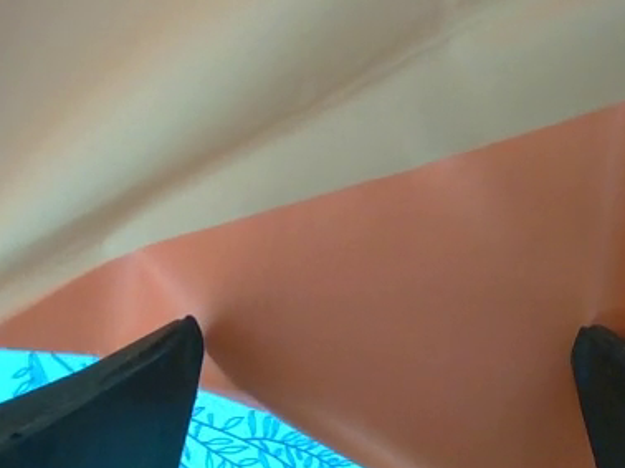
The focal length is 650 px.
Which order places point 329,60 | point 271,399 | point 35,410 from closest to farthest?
1. point 35,410
2. point 329,60
3. point 271,399

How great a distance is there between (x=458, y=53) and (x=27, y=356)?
0.163 meters

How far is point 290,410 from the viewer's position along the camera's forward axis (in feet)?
0.557

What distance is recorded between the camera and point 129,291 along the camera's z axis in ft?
0.600

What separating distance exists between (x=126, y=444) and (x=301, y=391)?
2.39 inches

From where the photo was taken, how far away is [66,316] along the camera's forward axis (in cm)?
18.9

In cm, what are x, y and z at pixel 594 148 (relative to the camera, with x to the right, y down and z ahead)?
(6.0, -1.8, 13.3)

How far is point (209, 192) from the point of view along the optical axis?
16.8 centimetres

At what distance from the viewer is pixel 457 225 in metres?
0.145

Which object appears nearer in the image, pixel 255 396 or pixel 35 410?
pixel 35 410

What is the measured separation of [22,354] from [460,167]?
0.154 meters

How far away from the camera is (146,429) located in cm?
12.1

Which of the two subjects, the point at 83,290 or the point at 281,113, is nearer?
the point at 281,113

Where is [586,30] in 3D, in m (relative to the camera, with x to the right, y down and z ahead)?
(0.056, -0.042, 0.129)

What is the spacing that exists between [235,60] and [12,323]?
101 millimetres

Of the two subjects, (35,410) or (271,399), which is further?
(271,399)

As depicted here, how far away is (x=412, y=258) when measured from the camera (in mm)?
150

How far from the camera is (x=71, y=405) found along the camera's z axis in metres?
0.098

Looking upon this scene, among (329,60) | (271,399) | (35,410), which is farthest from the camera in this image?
(271,399)

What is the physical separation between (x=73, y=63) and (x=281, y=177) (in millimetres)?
70

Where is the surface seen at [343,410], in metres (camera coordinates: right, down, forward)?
(0.008, 0.045, 0.163)

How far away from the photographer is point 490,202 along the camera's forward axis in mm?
142

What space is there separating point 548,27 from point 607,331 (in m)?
0.065
